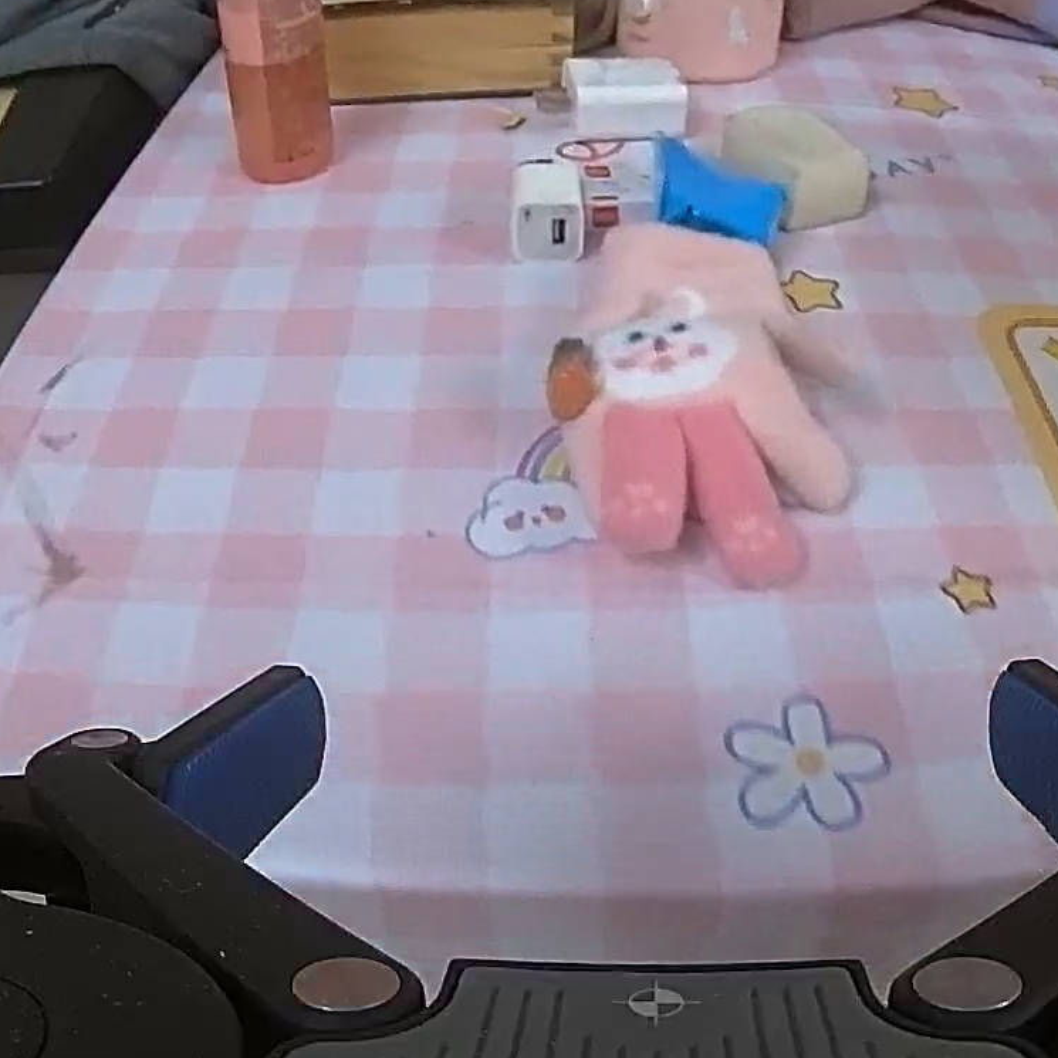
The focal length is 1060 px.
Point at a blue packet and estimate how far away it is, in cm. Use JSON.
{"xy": [719, 189], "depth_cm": 39.5}
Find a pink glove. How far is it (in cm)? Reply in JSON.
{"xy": [692, 396], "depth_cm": 31.3}
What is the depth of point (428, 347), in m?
0.36
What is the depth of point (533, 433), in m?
0.33
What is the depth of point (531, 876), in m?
0.22
